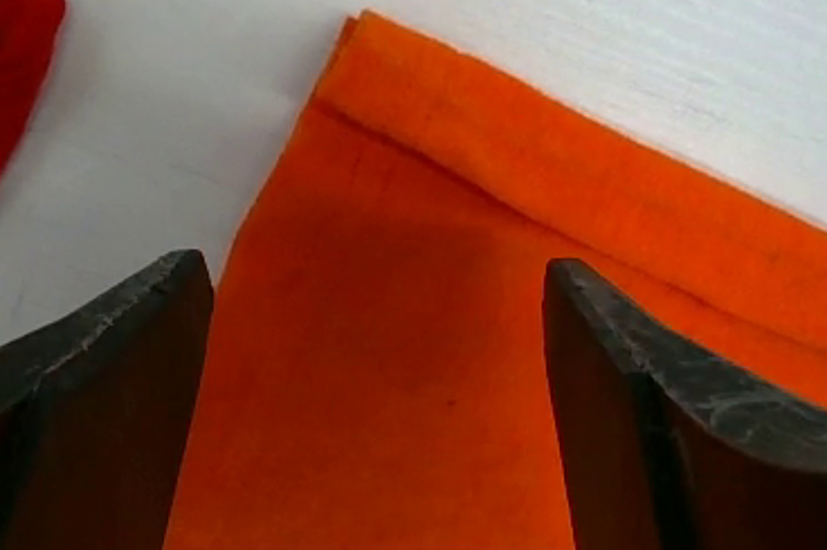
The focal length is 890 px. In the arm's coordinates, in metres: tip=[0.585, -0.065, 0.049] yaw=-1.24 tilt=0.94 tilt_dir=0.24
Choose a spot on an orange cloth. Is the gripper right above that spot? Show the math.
Orange cloth: at (367, 544)
Spot straight below the gripper: (360, 266)
Gap right in the picture ≈ 0.002 m
Gap up in the picture ≈ -0.057 m
Picture right, in the arm's axes = (cos(yaw), sin(yaw)) = (cos(-1.24), sin(-1.24)) = (0.325, -0.946)
Picture up, in the arm's axes = (-sin(yaw), cos(yaw)) = (0.946, 0.325)
Move = gap right × picture right + gap up × picture up = 0.002 × (0.325, -0.946) + (-0.057) × (0.946, 0.325) = (-0.053, -0.020) m
Goal = tip + move = (0.585, -0.065) + (-0.053, -0.020) = (0.532, -0.085) m
Distance to move = √((-0.053)² + (-0.020)²) = 0.057 m
Lined up (within 0.02 m)? 0.057 ≥ 0.02, so no
